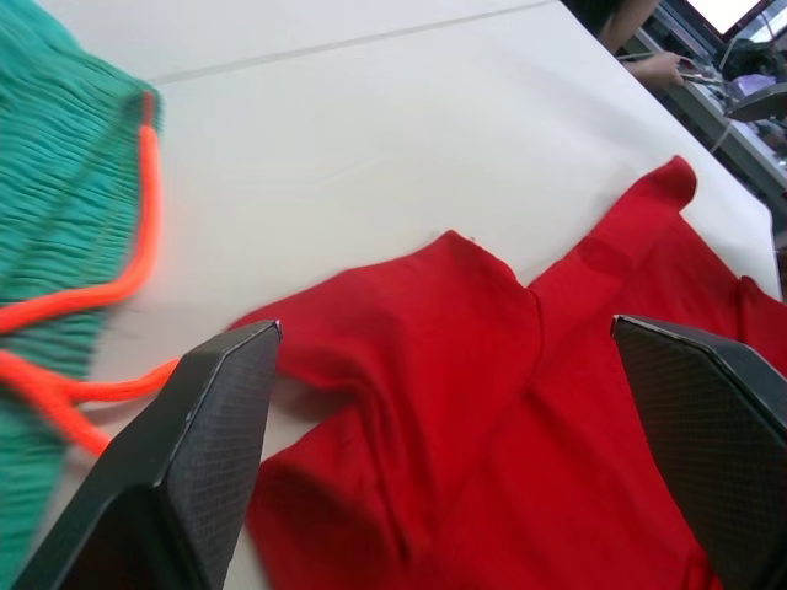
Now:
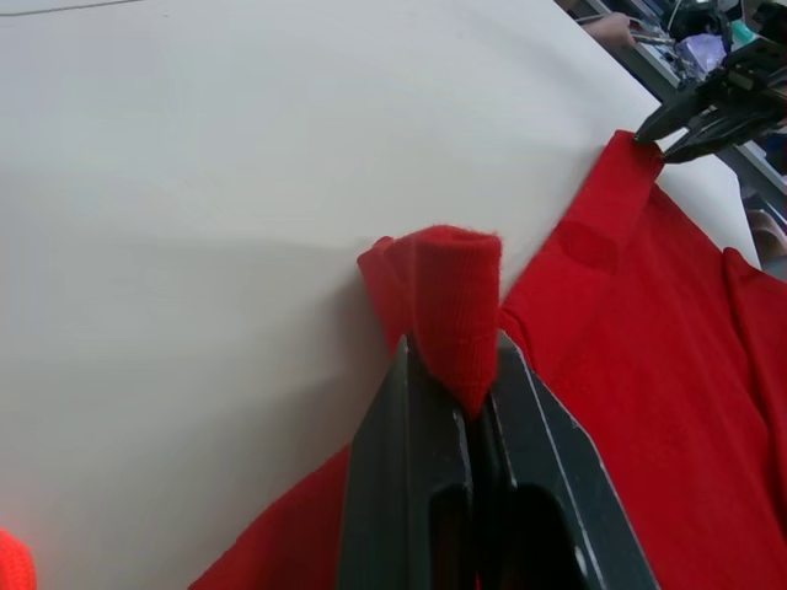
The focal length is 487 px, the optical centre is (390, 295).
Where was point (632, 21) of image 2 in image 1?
[683, 60]
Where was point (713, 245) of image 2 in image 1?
[731, 272]
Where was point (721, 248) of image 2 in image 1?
[738, 276]
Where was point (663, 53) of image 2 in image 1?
[713, 91]
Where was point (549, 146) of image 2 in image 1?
[582, 180]
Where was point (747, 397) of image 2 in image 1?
hidden
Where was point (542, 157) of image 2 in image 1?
[576, 189]
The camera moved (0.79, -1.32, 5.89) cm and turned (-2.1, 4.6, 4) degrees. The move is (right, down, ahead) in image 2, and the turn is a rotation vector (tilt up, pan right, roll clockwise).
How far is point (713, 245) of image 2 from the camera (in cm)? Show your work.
Match in image 1: (731, 272)
Lens distortion: small
Without the rotation = (731, 272) rotated by (2.1, -4.6, -4) degrees = (674, 234)
Parallax in x = 674 - 713 = -39 px
Pixels from centre = 674 - 390 = 284 px
Depth = (focal length · move right - pixels from centre · move ahead) / parallax = (487 · 0.79 - 284 · 5.89) / (-39) = (384.73 - 1672.76) / (-39) = -1288.03 / (-39) = 33.0 cm
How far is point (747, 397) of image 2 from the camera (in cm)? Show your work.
Match in image 1: hidden, so can't triangulate
Depth by eye ≈ 22.4 cm
